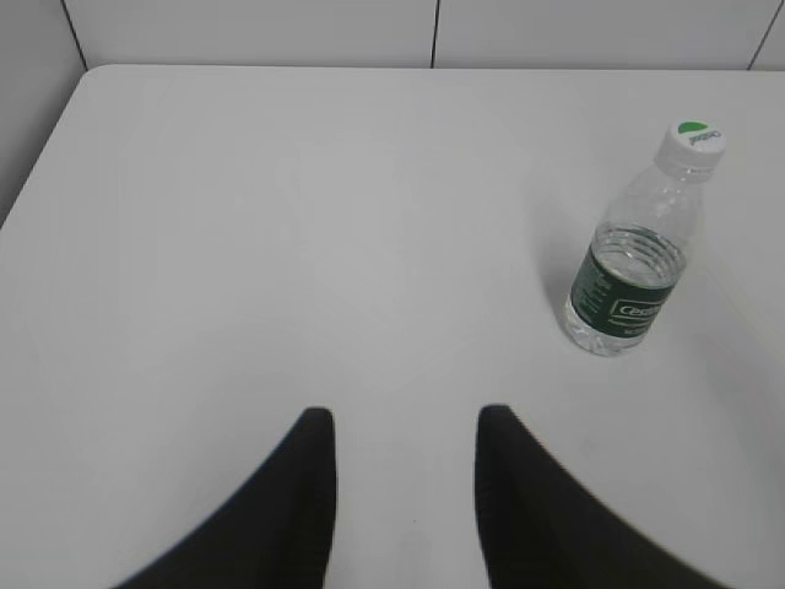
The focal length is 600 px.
Question: Work out where to send the fingers, relative to themselves, to reach the cap near (692, 141).
Answer: 16.3 cm right, then 2.3 cm up, then 24.6 cm forward

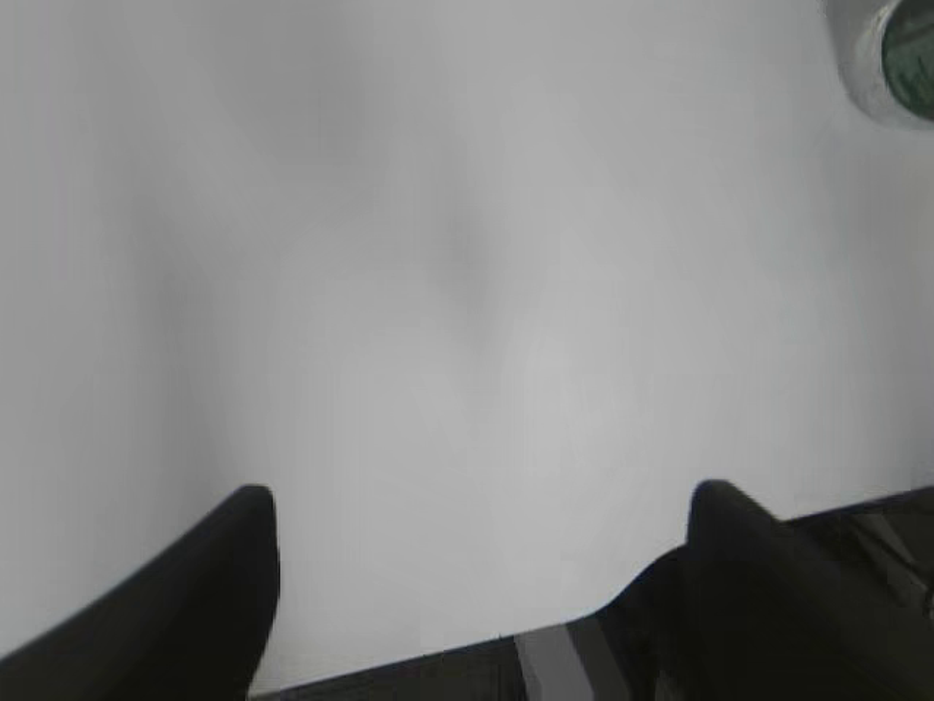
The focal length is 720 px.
Question: Work out where to send the fingers, relative to themselves, to reach the bottle near (890, 60).
Answer: 17.2 cm right, then 7.1 cm up, then 22.2 cm forward

